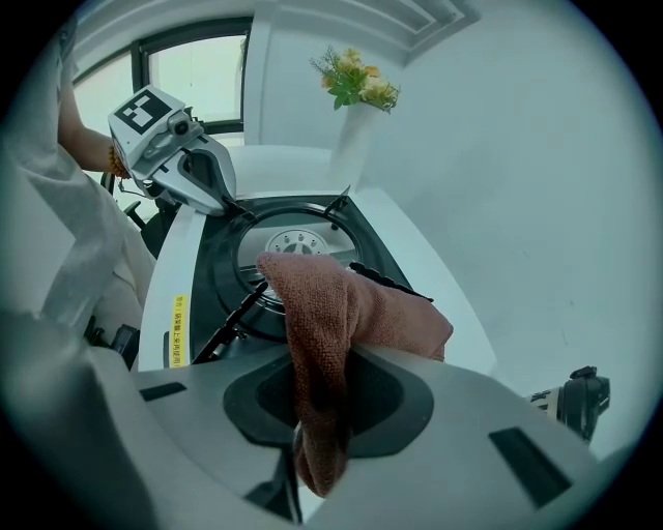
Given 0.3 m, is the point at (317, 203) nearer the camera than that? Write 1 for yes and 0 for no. 1
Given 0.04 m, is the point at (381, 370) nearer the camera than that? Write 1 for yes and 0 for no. 0
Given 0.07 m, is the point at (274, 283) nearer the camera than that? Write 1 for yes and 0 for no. 0
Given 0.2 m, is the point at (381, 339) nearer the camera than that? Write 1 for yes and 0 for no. 1
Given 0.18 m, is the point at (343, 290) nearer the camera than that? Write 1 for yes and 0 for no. 1
